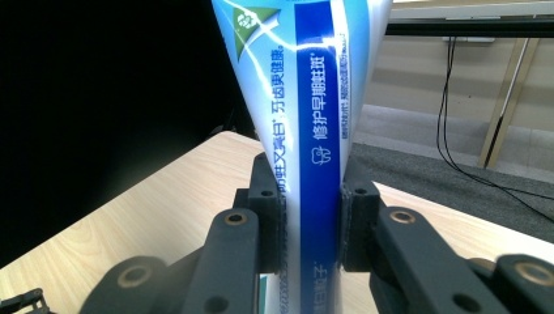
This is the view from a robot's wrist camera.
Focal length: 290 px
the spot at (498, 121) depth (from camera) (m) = 1.175
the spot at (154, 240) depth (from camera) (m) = 0.433
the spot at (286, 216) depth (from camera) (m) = 0.083
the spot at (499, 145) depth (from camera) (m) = 1.231
